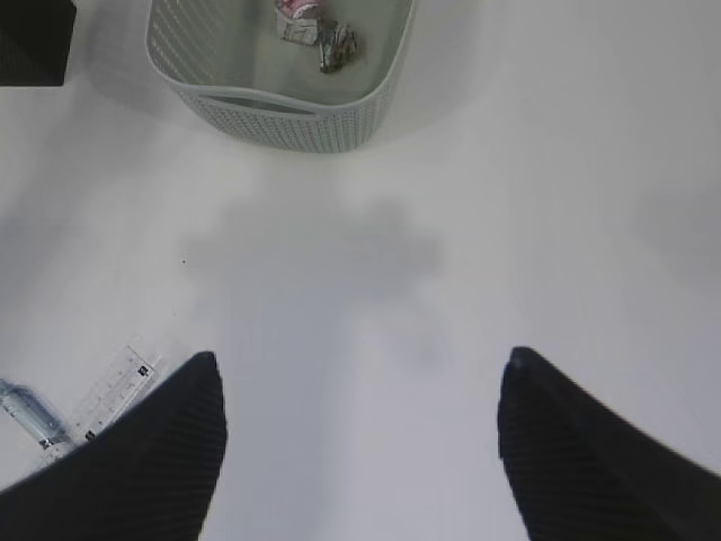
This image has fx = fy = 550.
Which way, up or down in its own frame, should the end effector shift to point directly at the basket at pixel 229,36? Up
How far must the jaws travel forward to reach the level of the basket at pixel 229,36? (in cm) About 35 centimeters
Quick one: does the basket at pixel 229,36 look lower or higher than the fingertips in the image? Higher
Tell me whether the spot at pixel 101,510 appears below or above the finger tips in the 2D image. Below
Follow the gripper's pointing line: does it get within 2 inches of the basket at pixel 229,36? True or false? False
